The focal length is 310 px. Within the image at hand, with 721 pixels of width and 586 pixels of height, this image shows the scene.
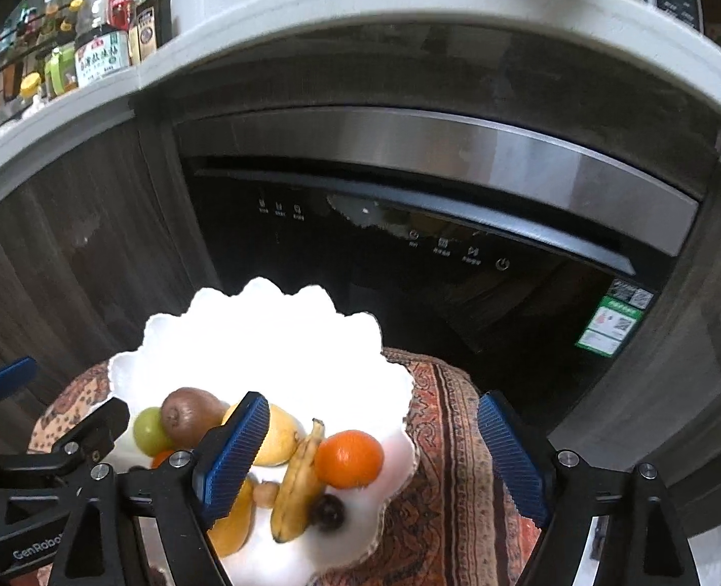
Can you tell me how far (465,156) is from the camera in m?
0.208

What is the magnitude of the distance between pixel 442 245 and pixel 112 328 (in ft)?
1.655

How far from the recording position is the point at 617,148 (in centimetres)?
14.0

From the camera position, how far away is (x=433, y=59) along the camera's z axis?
17.1cm

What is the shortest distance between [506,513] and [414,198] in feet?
0.912

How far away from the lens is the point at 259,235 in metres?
0.395

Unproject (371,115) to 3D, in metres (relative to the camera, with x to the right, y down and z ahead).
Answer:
(0.007, -0.143, 0.223)

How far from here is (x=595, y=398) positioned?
27.2 centimetres

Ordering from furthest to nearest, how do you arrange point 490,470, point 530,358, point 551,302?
point 530,358 > point 551,302 > point 490,470

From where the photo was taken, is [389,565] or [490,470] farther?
[490,470]

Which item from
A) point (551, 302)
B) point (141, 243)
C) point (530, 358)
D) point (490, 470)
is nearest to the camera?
point (490, 470)

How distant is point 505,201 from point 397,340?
0.735ft

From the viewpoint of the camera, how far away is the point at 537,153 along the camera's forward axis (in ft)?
0.581

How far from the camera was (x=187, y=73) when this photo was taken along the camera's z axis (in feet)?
0.886

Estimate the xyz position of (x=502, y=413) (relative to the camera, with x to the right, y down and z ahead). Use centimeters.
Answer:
(4.8, 4.0, 9.2)

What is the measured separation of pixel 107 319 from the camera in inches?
14.94

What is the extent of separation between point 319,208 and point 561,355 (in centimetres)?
29.4

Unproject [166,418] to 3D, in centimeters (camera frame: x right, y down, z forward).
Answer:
(-15.4, 9.6, 19.8)

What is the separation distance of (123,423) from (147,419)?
0.123 metres

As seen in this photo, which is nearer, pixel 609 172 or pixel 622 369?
pixel 609 172

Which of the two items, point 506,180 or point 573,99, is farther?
point 506,180

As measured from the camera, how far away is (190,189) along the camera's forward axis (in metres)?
0.411

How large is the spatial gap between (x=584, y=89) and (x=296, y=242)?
0.331 metres
